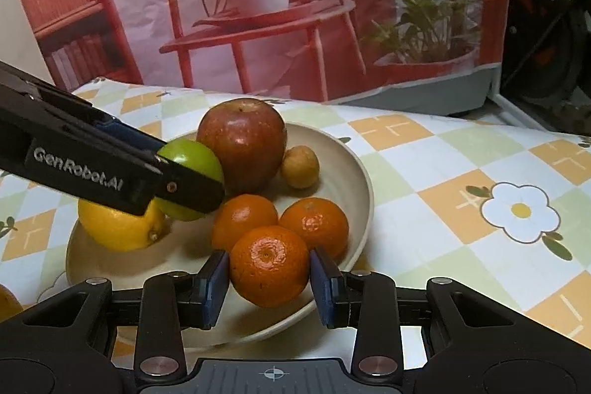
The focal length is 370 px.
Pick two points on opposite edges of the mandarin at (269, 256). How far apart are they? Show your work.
True size ≈ 3.3 cm
Opposite edges: (269, 225), (269, 308)
Size in the image = 308 - 225 = 83 px
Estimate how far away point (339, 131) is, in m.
0.31
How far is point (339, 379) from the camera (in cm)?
5.5
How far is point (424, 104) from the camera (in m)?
1.00
